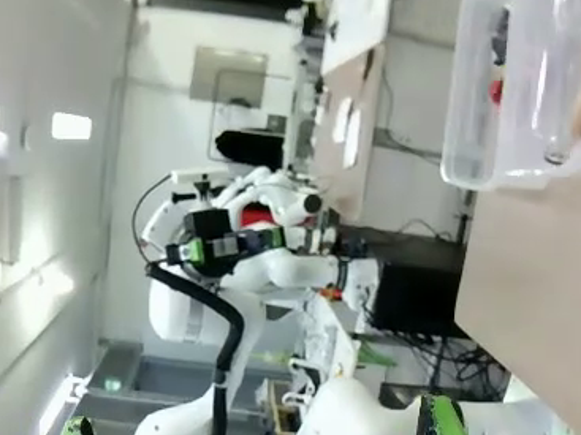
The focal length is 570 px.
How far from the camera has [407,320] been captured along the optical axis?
5.292 feet

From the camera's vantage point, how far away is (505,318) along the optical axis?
862 mm

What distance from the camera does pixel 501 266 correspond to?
36.10 inches

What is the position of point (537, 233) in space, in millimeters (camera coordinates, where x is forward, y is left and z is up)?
(810, -371, -17)

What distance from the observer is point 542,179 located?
79.5 centimetres

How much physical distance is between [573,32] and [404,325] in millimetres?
1080

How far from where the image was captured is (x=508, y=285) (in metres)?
0.877

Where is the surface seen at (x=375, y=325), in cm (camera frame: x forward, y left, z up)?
(160.1, -24.5, -30.2)

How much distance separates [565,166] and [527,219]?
14.7 cm

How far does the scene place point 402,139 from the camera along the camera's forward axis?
1956 mm

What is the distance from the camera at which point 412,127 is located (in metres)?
1.944

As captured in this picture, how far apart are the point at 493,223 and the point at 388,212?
3.450ft

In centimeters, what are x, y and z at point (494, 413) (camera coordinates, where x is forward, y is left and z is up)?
(80.1, -31.5, -29.0)

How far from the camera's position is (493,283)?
0.937m

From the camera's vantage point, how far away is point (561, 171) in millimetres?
741
